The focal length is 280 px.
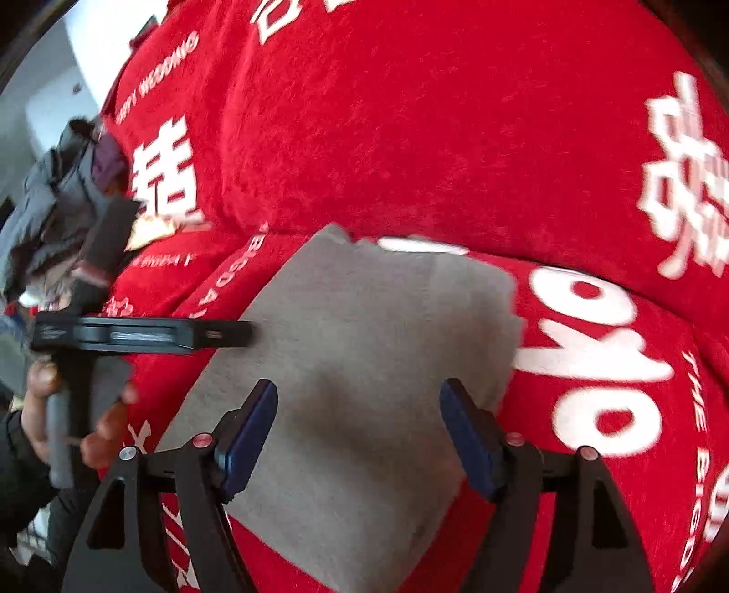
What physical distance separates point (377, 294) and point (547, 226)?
17.0 centimetres

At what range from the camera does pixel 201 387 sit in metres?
0.190

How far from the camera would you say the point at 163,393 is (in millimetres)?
245

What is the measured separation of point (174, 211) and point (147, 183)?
5.95 inches

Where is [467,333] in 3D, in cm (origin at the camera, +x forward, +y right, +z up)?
(20.1, 8.3, -1.7)

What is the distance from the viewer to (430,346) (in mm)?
197

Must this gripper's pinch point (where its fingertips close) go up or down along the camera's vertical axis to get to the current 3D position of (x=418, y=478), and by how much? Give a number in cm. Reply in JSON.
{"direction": "down", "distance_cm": 6.3}

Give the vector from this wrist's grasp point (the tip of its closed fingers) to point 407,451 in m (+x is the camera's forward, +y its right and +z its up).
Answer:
(0.025, 0.029, -0.049)

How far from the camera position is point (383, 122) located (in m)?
0.213

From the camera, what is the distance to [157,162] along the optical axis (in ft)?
1.452

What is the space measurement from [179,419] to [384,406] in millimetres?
157

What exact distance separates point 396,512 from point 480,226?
0.816 ft

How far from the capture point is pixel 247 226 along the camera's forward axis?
1.456ft

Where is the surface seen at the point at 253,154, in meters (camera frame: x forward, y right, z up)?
(0.308, -0.137, 0.204)

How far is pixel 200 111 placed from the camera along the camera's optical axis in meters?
0.336

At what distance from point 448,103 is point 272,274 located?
284mm

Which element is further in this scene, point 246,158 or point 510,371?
point 246,158

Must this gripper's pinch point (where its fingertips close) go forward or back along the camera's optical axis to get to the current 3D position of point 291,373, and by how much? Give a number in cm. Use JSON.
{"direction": "forward", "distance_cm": 6.3}

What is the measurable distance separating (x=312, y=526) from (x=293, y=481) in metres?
0.033

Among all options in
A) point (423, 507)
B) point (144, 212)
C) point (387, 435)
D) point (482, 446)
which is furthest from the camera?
point (144, 212)

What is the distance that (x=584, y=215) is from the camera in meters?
0.173

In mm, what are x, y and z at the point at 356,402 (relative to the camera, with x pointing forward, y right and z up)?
(178, -1, -60)

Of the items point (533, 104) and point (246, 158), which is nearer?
point (533, 104)

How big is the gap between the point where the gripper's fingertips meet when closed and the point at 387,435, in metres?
0.055

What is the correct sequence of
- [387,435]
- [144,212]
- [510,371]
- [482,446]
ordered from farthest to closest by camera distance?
1. [144,212]
2. [510,371]
3. [387,435]
4. [482,446]

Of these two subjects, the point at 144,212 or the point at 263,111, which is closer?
the point at 263,111

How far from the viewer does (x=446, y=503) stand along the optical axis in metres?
0.135
